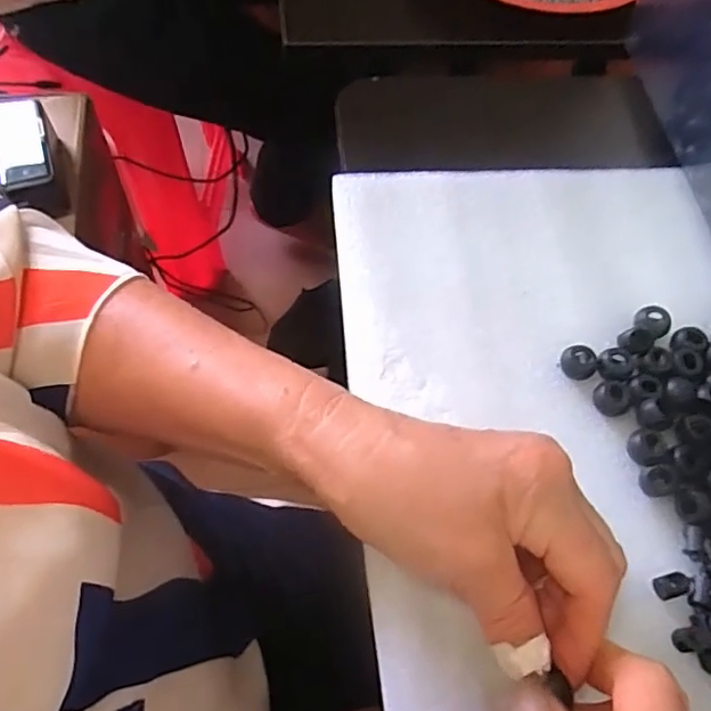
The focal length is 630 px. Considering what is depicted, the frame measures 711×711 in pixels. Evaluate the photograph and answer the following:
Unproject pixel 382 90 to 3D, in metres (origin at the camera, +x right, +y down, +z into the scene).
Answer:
(0.019, -0.186, 0.447)

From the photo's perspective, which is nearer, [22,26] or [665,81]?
[665,81]

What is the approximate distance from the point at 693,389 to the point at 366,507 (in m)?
0.186

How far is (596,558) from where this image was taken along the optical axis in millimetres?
224

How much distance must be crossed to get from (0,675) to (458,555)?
14.5 centimetres

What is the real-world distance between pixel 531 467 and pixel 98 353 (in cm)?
19.1

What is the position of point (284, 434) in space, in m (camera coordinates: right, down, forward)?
(-0.027, 0.030, 0.243)

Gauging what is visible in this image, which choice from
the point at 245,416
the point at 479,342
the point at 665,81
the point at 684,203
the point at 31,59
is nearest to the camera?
the point at 245,416

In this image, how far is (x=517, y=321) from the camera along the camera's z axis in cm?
33.6

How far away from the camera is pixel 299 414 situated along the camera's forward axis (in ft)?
0.801

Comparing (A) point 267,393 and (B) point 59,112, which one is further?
(B) point 59,112

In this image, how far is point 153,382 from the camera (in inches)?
10.78

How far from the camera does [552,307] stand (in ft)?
1.132

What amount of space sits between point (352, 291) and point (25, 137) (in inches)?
23.18

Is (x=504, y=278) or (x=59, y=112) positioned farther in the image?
(x=59, y=112)

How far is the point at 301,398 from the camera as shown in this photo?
0.250 metres

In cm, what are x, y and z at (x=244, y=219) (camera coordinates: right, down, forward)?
(-21.6, -26.5, 123.3)

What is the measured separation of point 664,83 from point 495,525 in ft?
1.230

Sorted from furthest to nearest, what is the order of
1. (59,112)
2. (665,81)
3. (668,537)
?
1. (59,112)
2. (665,81)
3. (668,537)

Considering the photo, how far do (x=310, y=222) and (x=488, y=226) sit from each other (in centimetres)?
88.8

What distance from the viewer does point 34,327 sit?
11.36 inches

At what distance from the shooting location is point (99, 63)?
0.783 metres

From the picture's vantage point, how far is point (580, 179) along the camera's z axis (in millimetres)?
383
